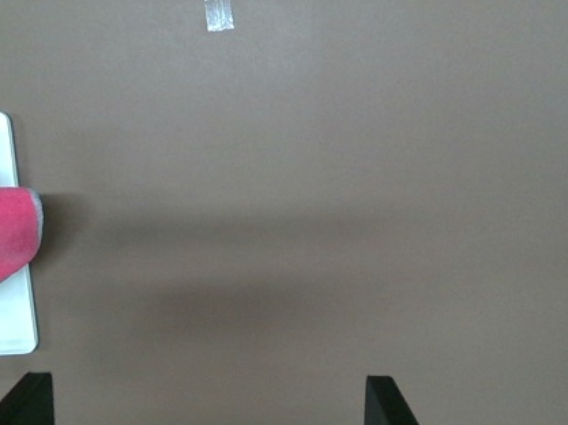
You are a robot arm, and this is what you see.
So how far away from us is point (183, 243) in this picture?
51.8 centimeters
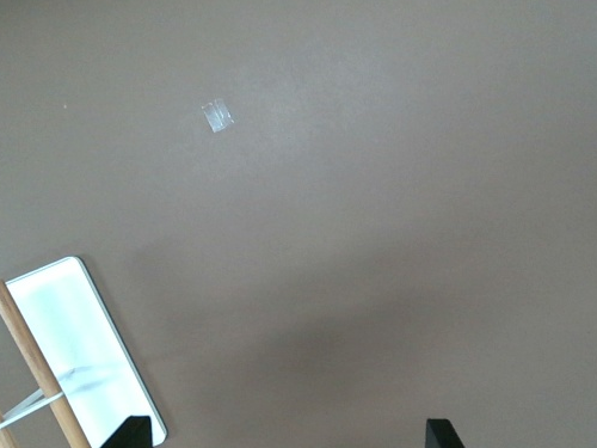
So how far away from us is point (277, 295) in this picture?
52.2 centimeters
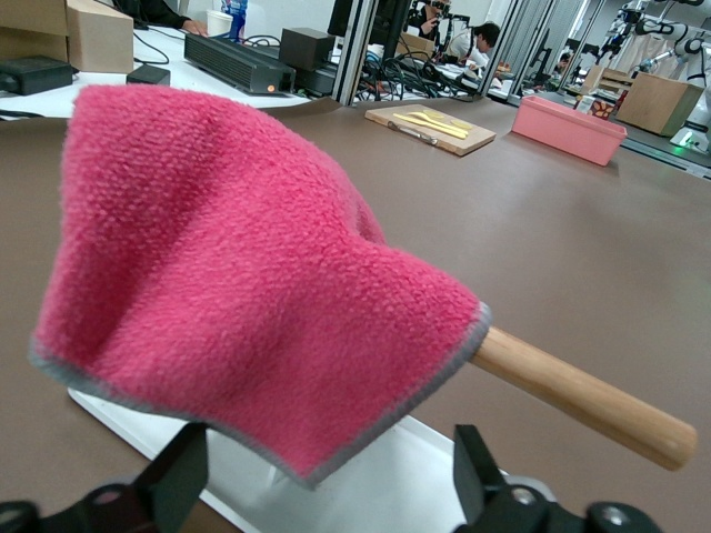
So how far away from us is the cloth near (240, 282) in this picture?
12.5 centimeters
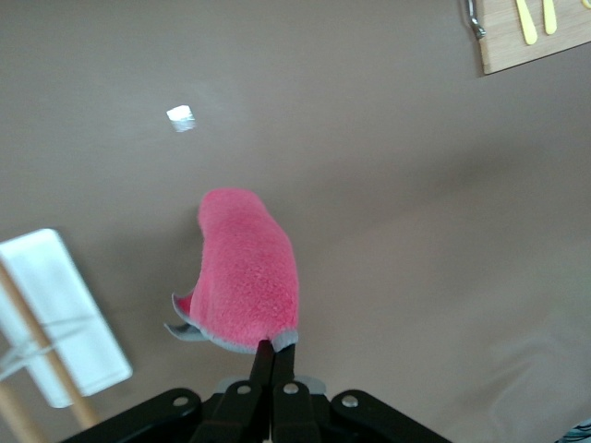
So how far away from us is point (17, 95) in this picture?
42.9 centimeters
